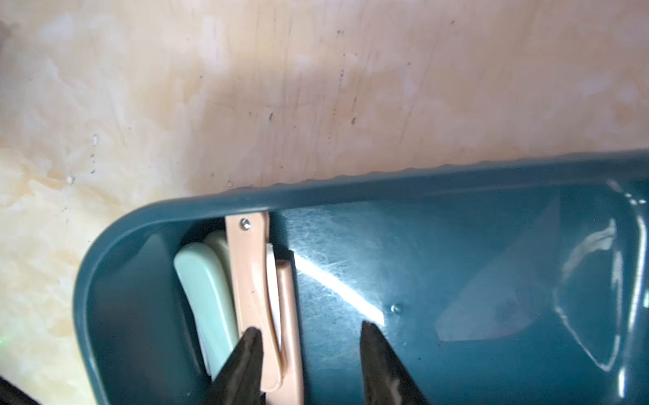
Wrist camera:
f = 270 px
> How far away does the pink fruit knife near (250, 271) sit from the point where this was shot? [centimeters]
13.1
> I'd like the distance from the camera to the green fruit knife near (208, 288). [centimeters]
13.6
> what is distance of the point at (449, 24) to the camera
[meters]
0.117
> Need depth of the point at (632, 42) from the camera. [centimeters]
11.3
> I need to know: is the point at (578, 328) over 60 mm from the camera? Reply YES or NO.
YES
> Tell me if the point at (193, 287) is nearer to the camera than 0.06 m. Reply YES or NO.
NO
